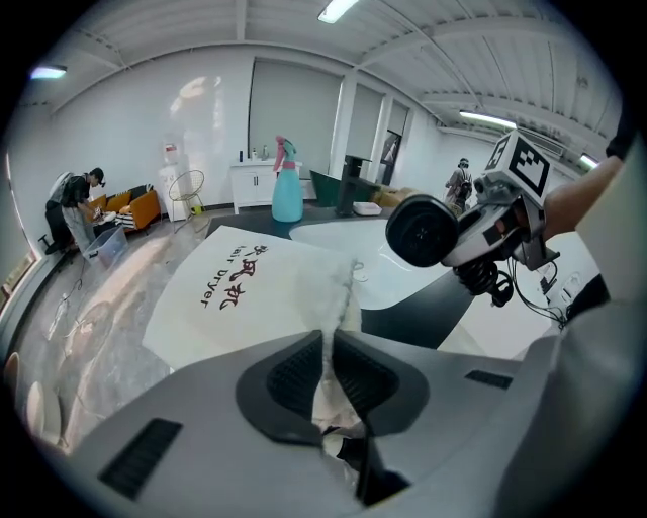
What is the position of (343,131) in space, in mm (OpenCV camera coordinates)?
(348, -2334, 2309)

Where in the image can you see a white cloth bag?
(249,287)

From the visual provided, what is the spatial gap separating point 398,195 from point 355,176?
2.76 meters

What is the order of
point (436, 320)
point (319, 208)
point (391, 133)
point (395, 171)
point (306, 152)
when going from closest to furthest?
point (436, 320)
point (319, 208)
point (306, 152)
point (391, 133)
point (395, 171)

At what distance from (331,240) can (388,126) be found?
3.99m

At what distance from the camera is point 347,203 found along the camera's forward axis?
18.18 inches

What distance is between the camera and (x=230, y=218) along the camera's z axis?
368 mm

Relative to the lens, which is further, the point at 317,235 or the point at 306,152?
the point at 306,152

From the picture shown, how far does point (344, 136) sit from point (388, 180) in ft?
6.13

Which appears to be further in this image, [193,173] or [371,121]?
[371,121]

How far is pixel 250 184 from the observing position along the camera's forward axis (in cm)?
187.9

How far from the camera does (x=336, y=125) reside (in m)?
2.29

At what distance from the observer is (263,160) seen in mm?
2058

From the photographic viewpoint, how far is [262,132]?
193.2cm

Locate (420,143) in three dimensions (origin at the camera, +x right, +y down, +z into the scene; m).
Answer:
(2.446, -2.938, 2.957)

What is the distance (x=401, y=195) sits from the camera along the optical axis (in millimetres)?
2633

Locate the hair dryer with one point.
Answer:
(426, 232)

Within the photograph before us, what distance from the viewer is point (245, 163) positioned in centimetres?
167.0

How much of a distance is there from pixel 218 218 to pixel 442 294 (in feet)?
1.80
